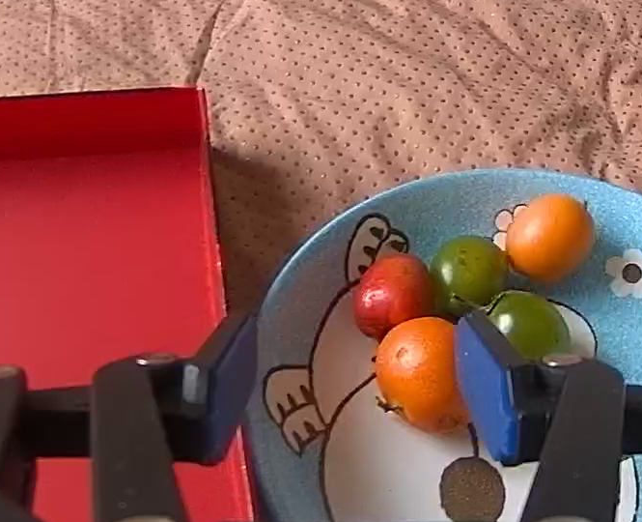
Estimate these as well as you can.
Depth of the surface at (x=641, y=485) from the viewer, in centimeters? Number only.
22.2
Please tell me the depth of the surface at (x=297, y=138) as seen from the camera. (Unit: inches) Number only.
12.6
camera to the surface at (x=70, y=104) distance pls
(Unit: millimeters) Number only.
292
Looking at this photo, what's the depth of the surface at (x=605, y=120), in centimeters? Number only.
34.2
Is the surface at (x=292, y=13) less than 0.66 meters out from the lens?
yep
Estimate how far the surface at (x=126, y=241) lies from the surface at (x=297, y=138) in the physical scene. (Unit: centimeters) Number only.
9.1
